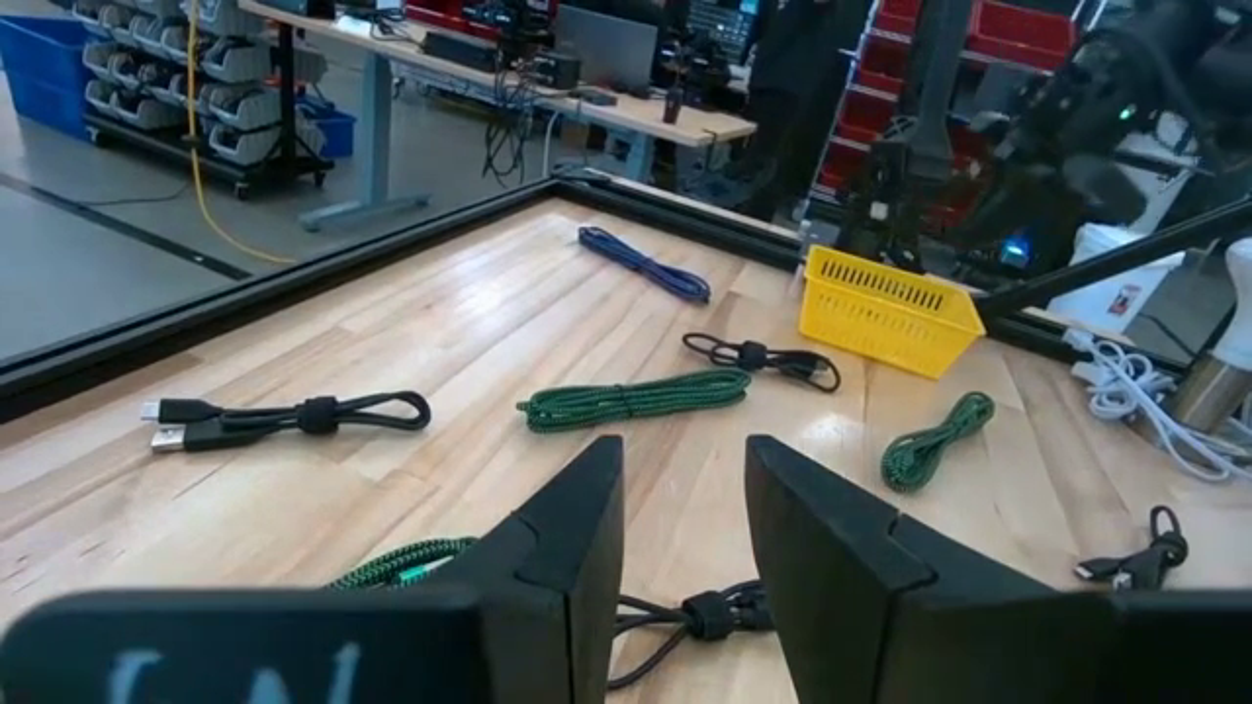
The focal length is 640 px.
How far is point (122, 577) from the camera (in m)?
0.23
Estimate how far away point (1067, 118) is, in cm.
45.8
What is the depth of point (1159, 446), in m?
0.53
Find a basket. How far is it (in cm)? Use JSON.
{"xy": [881, 311], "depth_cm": 53.2}
